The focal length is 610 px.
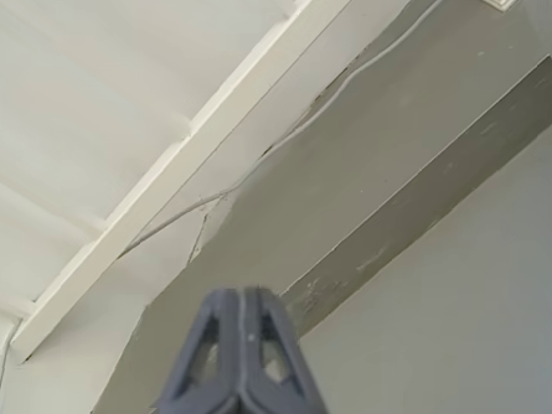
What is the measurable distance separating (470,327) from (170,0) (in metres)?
0.631

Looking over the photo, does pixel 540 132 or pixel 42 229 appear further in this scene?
pixel 42 229

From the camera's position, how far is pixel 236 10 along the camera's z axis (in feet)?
3.104

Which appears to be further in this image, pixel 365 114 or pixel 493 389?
pixel 365 114

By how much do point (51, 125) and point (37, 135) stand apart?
0.028 meters

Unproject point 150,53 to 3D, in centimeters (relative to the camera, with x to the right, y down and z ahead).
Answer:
(-19.5, -23.8, 95.4)

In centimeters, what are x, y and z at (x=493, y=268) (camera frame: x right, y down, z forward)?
(22.1, 6.4, 63.7)

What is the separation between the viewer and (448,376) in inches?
23.81

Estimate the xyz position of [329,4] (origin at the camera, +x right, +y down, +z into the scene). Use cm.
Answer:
(5.9, -22.5, 70.6)

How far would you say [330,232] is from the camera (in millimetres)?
747

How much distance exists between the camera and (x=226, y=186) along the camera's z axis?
103.2 centimetres

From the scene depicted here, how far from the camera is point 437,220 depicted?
0.728m

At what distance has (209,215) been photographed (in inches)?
40.99

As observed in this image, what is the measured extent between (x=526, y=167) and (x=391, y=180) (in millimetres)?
141

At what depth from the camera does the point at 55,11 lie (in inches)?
35.16

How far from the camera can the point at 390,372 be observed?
65.8cm

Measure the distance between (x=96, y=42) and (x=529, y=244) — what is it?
26.41 inches

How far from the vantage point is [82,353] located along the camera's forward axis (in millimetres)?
960

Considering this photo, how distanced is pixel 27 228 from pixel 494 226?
674 millimetres

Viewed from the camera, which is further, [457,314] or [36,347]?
[36,347]

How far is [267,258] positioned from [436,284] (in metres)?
0.235
